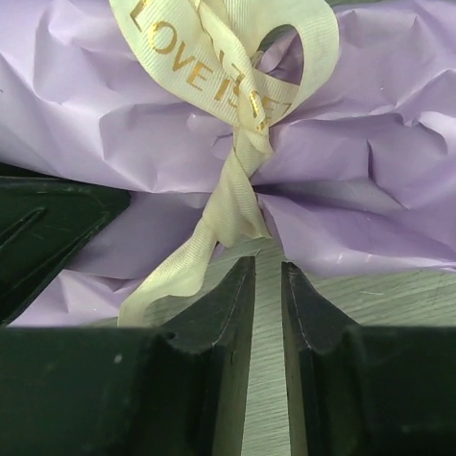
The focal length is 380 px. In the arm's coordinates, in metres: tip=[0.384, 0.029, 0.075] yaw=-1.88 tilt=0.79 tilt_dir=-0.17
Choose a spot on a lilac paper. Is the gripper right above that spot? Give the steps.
Lilac paper: at (430, 158)
Where the gripper would land: (281, 247)
Error right in the image ≈ 0.063 m
Error up in the image ≈ 0.044 m
Image right, in the arm's axes = (cos(yaw), sin(yaw)) = (cos(-1.88), sin(-1.88)) = (-0.304, -0.953)
Image up, in the arm's axes = (-sin(yaw), cos(yaw)) = (0.953, -0.304)
Move = error right * image right + error up * image up = 0.063 * (-0.304, -0.953) + 0.044 * (0.953, -0.304) = (0.023, -0.073) m
Target = tip + move = (0.384, 0.029) + (0.023, -0.073) = (0.407, -0.044) m
Distance to move = sqrt(0.023^2 + (-0.073)^2) = 0.077 m
Lined up (within 0.02 m)? 0.077 >= 0.02, so no
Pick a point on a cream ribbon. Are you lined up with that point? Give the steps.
Cream ribbon: at (196, 42)
Where the gripper would land: (281, 247)
Error right in the image ≈ -0.020 m
Error up in the image ≈ 0.079 m
Image right, in the arm's axes = (cos(yaw), sin(yaw)) = (cos(-1.88), sin(-1.88)) = (-0.304, -0.953)
Image up, in the arm's axes = (-sin(yaw), cos(yaw)) = (0.953, -0.304)
Move = error right * image right + error up * image up = -0.020 * (-0.304, -0.953) + 0.079 * (0.953, -0.304) = (0.081, -0.005) m
Target = tip + move = (0.384, 0.029) + (0.081, -0.005) = (0.465, 0.024) m
Distance to move = sqrt(0.081^2 + (-0.005)^2) = 0.081 m
Lined up (within 0.02 m)? 0.081 >= 0.02, so no
